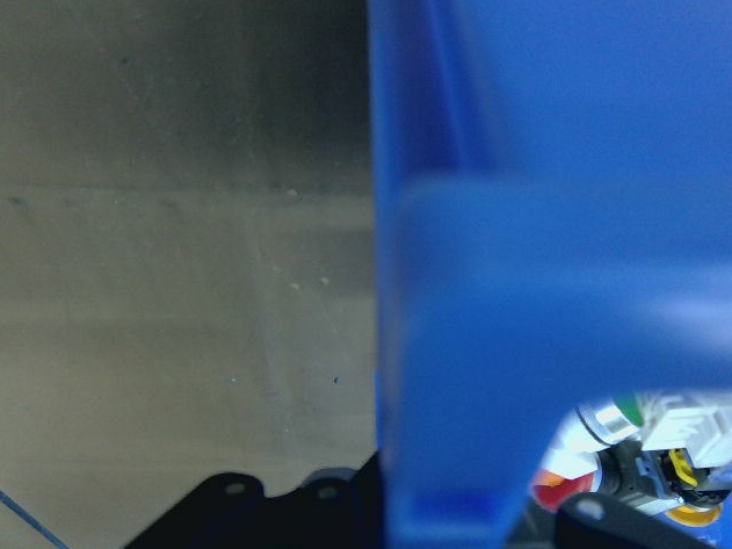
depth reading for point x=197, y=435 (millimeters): 350
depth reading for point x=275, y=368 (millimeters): 296
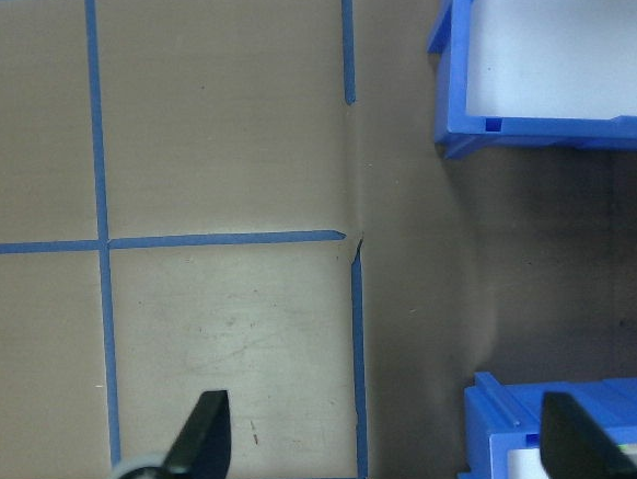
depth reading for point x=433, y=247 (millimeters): 469
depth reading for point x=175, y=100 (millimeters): 481
